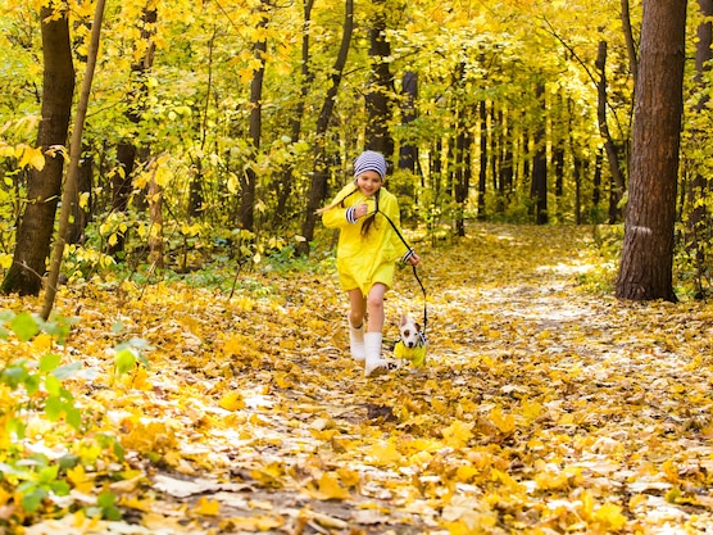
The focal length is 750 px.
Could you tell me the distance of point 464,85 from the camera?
73.1ft

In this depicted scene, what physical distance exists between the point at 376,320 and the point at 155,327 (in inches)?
84.3

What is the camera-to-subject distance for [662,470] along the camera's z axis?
3.87 m

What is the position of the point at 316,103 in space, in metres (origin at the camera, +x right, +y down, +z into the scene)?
(-0.82, -3.34, 15.27)

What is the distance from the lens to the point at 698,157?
10.2 m

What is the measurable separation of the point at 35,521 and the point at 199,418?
1739 millimetres

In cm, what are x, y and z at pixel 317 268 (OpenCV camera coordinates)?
(-73, 2, 1397)

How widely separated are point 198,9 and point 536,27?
790 cm

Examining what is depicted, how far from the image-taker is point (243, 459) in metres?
3.65

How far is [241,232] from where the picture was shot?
346 inches

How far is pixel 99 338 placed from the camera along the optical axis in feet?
20.3

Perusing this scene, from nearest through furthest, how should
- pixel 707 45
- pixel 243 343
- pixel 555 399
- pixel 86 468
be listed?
pixel 86 468 → pixel 555 399 → pixel 243 343 → pixel 707 45

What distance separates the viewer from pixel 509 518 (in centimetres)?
324

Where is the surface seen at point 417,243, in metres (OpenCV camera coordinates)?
(1.66, -0.66, 20.46)

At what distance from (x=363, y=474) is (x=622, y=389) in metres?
2.99

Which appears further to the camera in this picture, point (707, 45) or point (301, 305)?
point (707, 45)

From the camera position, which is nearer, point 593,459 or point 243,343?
point 593,459

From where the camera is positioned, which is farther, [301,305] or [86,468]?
[301,305]

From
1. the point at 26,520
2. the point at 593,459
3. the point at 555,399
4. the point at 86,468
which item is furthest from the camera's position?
the point at 555,399

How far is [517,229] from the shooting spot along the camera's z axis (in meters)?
27.3

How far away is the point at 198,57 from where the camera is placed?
15317 mm

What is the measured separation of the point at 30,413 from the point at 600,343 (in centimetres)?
599

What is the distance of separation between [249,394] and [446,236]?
15820 millimetres
